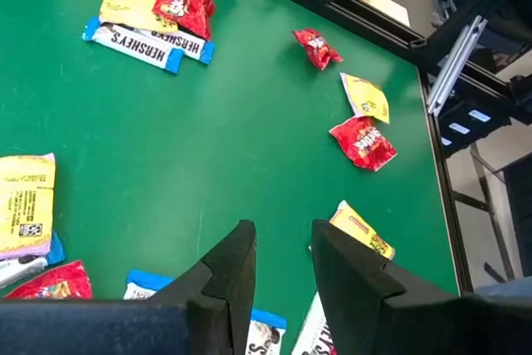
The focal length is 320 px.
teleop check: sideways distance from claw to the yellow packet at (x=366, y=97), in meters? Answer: right 0.13 meters
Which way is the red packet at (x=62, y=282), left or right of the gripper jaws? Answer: left
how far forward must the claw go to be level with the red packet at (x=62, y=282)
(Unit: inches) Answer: 3 inches
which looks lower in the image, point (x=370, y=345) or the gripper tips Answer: point (x=370, y=345)
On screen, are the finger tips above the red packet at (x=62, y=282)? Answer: yes
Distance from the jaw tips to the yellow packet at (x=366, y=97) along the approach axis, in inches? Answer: 14 inches
